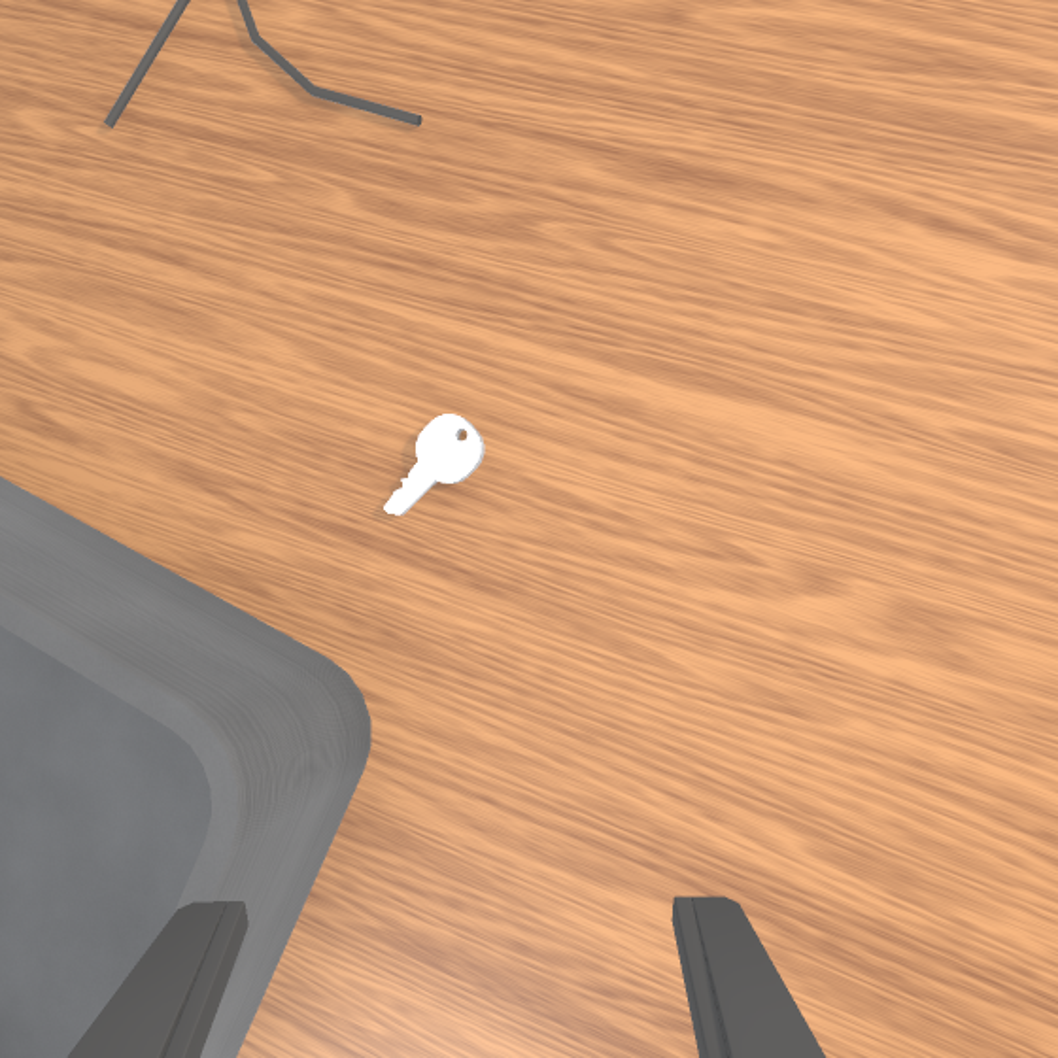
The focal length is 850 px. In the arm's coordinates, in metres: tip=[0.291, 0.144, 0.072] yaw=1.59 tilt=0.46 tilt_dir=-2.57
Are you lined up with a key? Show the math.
Key: pixel (439, 460)
Where the gripper would land: (613, 704)
Gap right in the image ~ -0.055 m
Gap up in the image ~ 0.075 m
Image right, in the arm's axes = (cos(yaw), sin(yaw)) = (cos(1.59), sin(1.59)) = (-0.019, 1.000)
Image up, in the arm's axes = (-sin(yaw), cos(yaw)) = (-1.000, -0.019)
Move = gap right * image right + gap up * image up = -0.055 * (-0.019, 1.000) + 0.075 * (-1.000, -0.019) = (-0.074, -0.056) m
Goal = tip + move = (0.291, 0.144) + (-0.074, -0.056) = (0.217, 0.088) m
Distance to move = sqrt((-0.074)**2 + (-0.056)**2) = 0.093 m
Lined up (within 0.02 m)? 0.093 >= 0.02, so no
